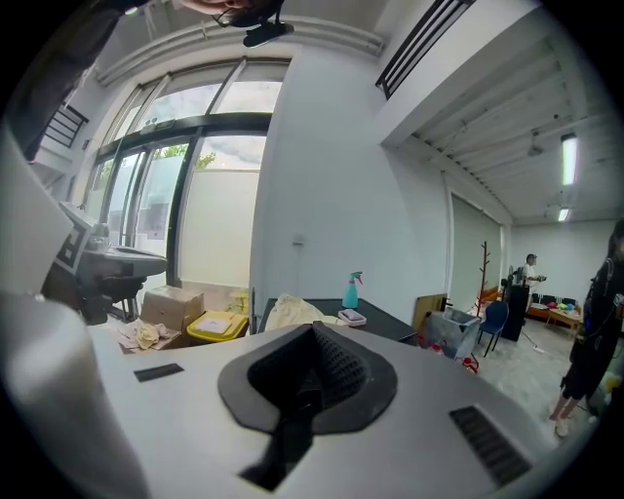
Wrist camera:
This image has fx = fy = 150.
### Find out if the spot at 312,168 is farther than 0.6 metres from the camera
yes

### The spot at 377,324: less than 0.81 metres from camera?
yes

### How far does the spot at 285,183 lie from the point of view of this shot (m)? Round it.
1.1 metres

### Can you tell how far the spot at 256,175 is from the camera (m)? Round it.
1.4 metres

### Say the depth of the spot at 327,188. Answer in m. Round it.
1.2 metres

### What's the range from the camera to the spot at 233,152 (m)? Round it.
1.4 metres

### What's the range from the camera to the spot at 191,286 (m)? Round it.
1.3 metres

### In three-dimensional space, how far apart are the spot at 327,188 and the spot at 256,175 (m)? Round it.
0.8 metres

